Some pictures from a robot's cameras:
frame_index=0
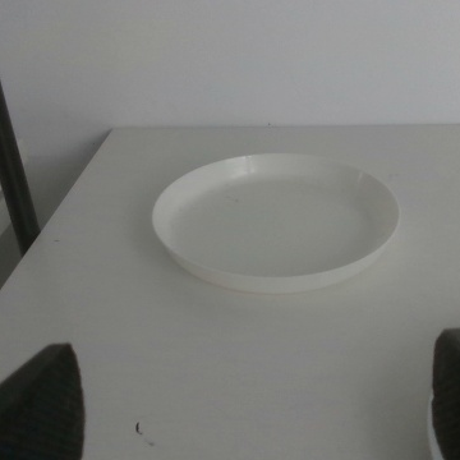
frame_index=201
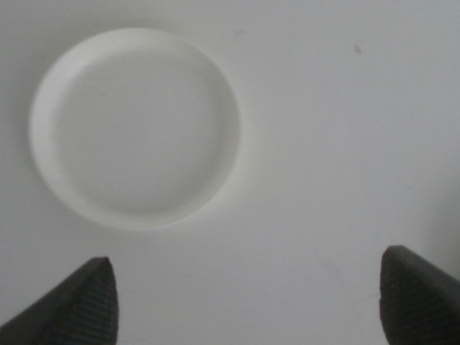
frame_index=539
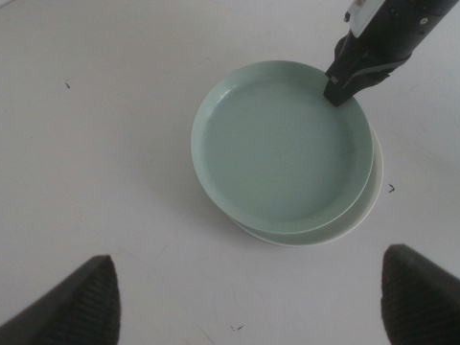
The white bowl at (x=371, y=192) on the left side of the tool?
Nope
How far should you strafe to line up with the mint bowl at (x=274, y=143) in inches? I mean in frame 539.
Right: 1.3 inches
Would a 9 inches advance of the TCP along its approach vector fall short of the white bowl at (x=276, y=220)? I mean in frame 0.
Yep
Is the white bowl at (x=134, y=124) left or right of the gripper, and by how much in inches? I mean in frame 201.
Left: 3.9 inches
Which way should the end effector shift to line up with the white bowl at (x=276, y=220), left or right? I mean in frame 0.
Right
